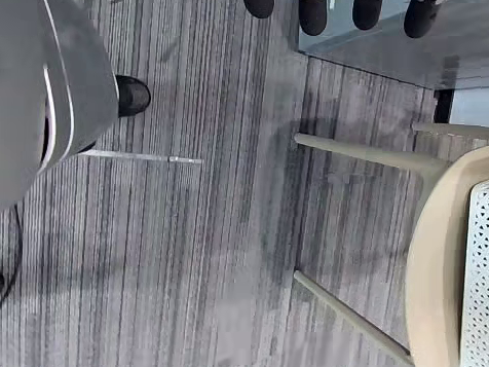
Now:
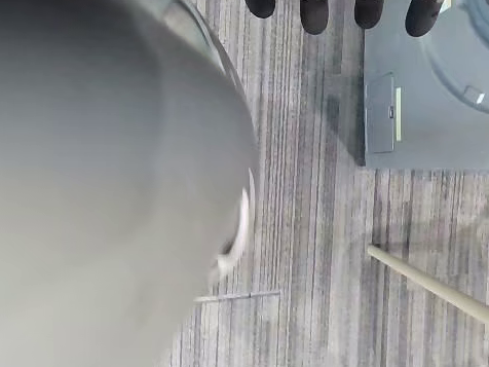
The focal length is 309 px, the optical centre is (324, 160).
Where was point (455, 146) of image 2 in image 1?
hidden
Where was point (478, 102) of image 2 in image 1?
out of view
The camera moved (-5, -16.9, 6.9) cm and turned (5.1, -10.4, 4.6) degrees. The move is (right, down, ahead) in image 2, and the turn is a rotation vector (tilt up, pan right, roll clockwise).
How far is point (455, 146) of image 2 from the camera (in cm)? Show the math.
In image 1: hidden, so can't triangulate
Depth by eye ≈ 42.4 cm
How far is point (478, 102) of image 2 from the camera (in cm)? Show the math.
In image 1: out of view, so can't triangulate
Depth by eye ≈ 39.0 cm
